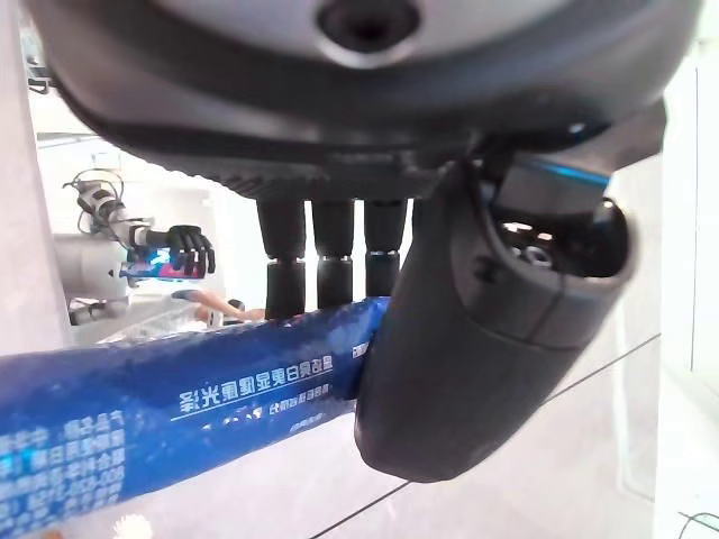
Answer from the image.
<question>Which is nearer to us in this shot, the spot at pixel x=338, y=344 or the spot at pixel x=419, y=467?
a. the spot at pixel x=419, y=467 b. the spot at pixel x=338, y=344</question>
<answer>a</answer>
<question>Estimate depth: the spot at pixel x=119, y=487.
a. 3.2 cm b. 12.6 cm c. 6.3 cm d. 25.1 cm</question>
<answer>c</answer>
<question>Going by depth from the camera, is the spot at pixel x=176, y=462 the nearer one relative to the spot at pixel x=490, y=255?
a. Yes b. No</question>
<answer>b</answer>
<question>Work out how far the spot at pixel x=434, y=414 is from the camera's viewpoint.
a. 4.3 cm b. 6.7 cm c. 10.5 cm d. 2.7 cm</question>
<answer>b</answer>
<question>Looking at this photo, what's the depth of the spot at pixel x=138, y=494?
a. 4.4 cm b. 2.8 cm c. 10.3 cm d. 6.7 cm</question>
<answer>d</answer>
